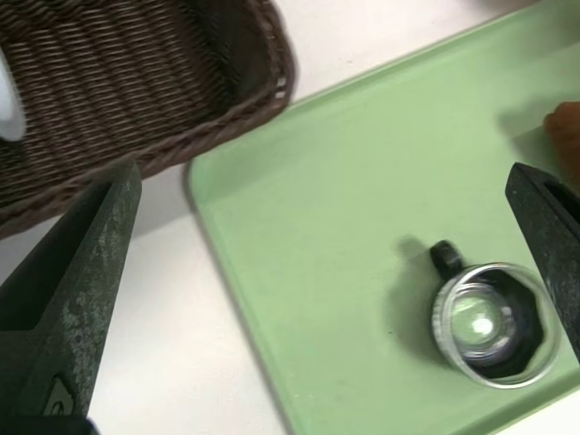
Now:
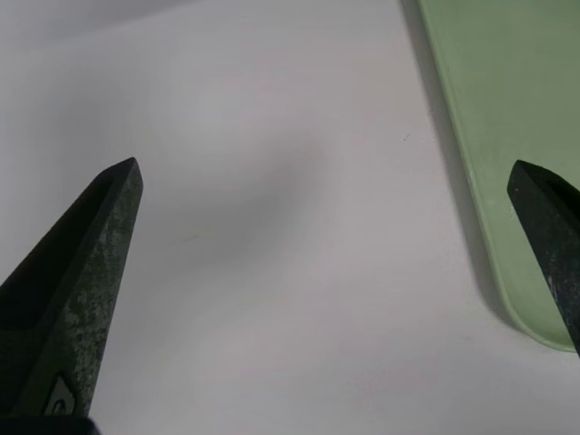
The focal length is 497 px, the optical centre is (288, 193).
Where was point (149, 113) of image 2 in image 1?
hidden
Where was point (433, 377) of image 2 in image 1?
out of view
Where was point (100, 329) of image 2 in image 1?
on the gripper
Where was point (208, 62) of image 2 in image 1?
hidden
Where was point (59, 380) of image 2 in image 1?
on the gripper
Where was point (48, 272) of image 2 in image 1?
on the gripper
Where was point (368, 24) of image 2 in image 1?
[189, 275]
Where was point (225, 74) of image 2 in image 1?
hidden
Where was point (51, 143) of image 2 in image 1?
out of view
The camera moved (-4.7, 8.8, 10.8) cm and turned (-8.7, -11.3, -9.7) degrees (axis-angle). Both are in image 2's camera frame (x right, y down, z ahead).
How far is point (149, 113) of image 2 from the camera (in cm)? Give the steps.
Same point in image 1: hidden, so can't triangulate
Estimated depth ≈ 28.1 cm
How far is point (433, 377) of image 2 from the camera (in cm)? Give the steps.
Same point in image 1: out of view, so can't triangulate
Estimated depth ≈ 24.6 cm
